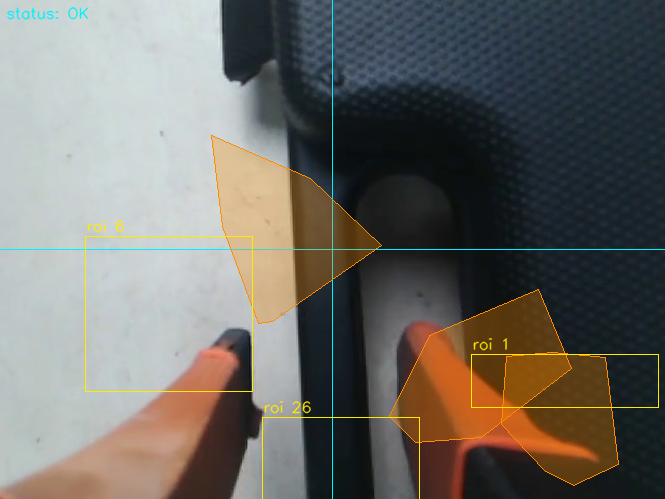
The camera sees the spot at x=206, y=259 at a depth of 6 inches.
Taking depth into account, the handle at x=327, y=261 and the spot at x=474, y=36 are 2 inches apart.
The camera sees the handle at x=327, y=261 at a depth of 4 inches.
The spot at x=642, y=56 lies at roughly 4 inches from the camera.
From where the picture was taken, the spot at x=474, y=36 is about 4 inches away.
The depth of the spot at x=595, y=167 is 4 inches.
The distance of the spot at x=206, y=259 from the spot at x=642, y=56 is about 5 inches.
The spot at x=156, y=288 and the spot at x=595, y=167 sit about 5 inches from each other.
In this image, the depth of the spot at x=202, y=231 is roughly 6 inches.
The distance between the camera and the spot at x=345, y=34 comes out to 4 inches.
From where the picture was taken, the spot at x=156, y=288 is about 6 inches away.
